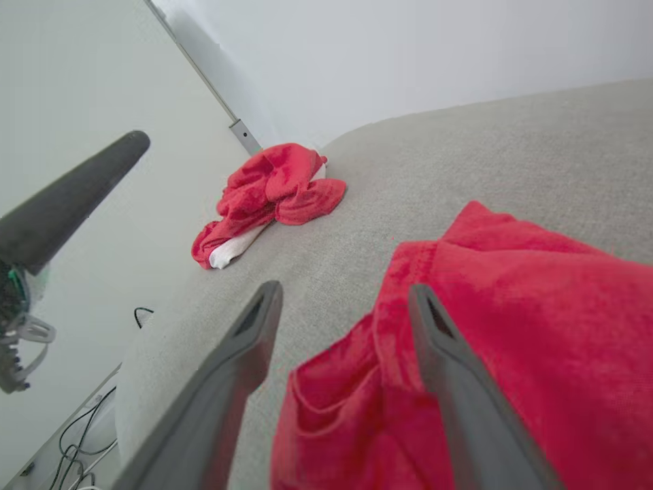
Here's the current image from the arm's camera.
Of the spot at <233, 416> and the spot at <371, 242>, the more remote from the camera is the spot at <371, 242>.
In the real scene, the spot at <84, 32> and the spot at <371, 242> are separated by 98.8 centimetres, point to point.
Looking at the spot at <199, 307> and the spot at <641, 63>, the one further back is the spot at <641, 63>.
